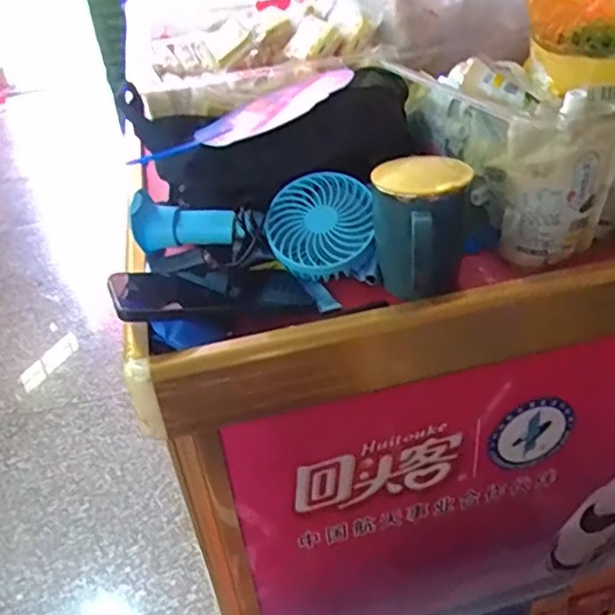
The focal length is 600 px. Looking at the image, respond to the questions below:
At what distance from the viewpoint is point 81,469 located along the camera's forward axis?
1237 mm

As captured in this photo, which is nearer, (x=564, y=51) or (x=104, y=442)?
(x=564, y=51)

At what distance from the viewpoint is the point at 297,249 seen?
1.768 feet

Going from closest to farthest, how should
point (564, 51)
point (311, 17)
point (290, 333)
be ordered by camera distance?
point (290, 333)
point (564, 51)
point (311, 17)

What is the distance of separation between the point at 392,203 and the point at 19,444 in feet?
3.627

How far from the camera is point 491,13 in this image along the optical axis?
703mm

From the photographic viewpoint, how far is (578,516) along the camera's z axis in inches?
26.50

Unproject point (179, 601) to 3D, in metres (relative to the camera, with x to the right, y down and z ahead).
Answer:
(-0.214, 0.492, 1.012)

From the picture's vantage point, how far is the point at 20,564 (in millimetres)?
1066

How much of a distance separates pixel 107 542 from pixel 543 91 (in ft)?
3.331

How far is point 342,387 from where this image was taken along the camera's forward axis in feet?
1.581

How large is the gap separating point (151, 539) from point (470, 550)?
659mm

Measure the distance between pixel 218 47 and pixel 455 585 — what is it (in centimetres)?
77.1

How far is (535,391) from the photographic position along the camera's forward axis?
0.557 metres

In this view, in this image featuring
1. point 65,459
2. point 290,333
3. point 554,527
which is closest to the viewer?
point 290,333

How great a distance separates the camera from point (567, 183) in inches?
19.00

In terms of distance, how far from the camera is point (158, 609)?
0.996m

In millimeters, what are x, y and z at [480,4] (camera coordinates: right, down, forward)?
(197, -345, 688)

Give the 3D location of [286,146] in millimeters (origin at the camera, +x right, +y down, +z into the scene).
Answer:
(-18, -143, 536)

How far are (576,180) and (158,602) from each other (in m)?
0.916

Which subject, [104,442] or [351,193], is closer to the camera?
[351,193]

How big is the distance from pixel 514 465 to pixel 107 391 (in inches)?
41.95

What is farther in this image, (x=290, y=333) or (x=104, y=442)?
(x=104, y=442)
